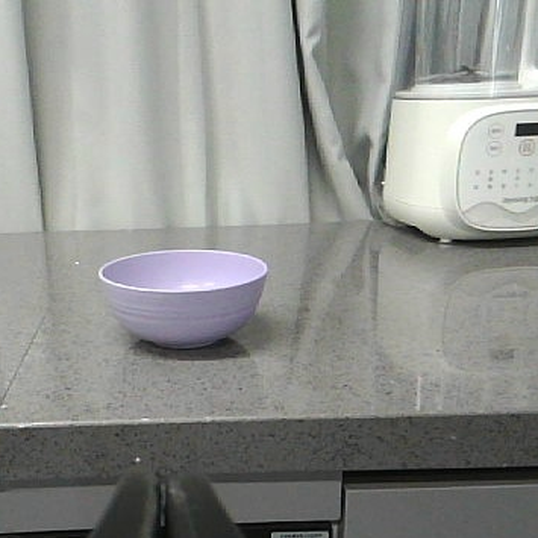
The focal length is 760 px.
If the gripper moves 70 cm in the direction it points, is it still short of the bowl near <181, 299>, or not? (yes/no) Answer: no
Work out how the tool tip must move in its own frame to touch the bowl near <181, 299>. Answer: It's 1.7 cm to the right, 9.6 cm down and 41.2 cm forward.
